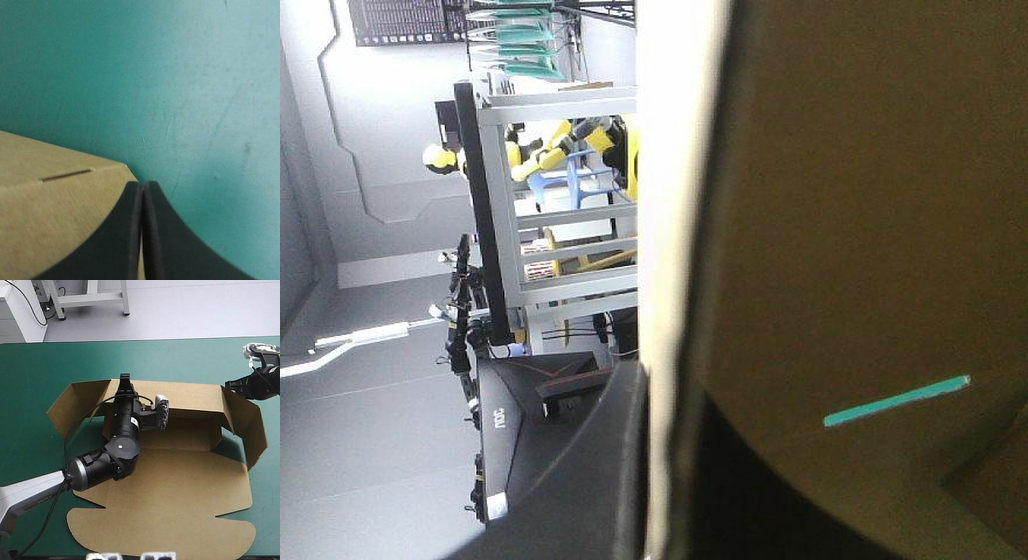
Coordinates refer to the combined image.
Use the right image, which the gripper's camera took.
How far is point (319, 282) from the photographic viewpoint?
509.2 cm

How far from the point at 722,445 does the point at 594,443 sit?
0.018m

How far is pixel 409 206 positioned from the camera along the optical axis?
4.971m

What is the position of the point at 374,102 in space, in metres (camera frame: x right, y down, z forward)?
(-2.210, -1.193, 4.687)

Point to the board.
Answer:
(866, 232)

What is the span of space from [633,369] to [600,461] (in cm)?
3.2

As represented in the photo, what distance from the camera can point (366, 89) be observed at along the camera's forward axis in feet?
15.279

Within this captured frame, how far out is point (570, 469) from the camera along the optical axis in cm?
7.8

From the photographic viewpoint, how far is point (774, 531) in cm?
6.3

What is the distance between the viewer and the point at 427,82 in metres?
4.768

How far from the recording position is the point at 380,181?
15.938 ft

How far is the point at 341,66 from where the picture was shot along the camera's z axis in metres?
4.584

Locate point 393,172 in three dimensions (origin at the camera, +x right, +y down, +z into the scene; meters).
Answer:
(-2.132, -0.664, 4.862)
